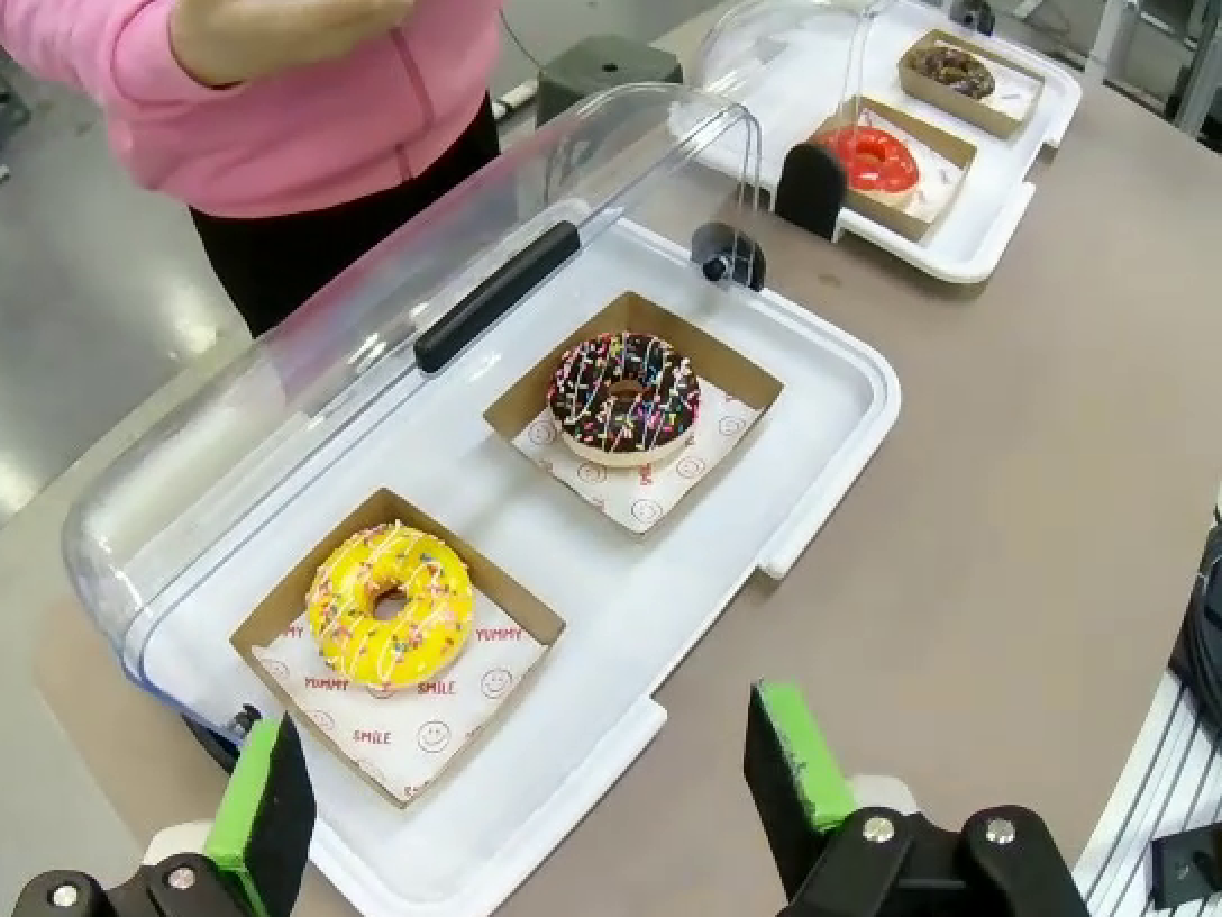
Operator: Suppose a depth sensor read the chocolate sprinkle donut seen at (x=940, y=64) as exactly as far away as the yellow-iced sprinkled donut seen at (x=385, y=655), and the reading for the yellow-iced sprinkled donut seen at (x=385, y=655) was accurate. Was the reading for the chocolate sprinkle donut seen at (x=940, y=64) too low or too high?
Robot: too low
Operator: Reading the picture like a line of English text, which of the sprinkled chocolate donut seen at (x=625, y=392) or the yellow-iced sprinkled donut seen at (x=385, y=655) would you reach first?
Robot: the yellow-iced sprinkled donut
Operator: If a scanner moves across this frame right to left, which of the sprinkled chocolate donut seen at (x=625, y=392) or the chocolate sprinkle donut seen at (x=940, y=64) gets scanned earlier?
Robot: the chocolate sprinkle donut
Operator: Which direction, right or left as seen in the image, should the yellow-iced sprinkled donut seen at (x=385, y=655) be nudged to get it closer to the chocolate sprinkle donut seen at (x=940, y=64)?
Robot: right
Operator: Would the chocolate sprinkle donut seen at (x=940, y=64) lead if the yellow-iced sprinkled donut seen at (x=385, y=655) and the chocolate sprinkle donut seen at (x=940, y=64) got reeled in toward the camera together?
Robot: no
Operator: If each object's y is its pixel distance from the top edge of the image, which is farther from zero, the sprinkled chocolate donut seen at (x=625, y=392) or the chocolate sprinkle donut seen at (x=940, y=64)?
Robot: the sprinkled chocolate donut
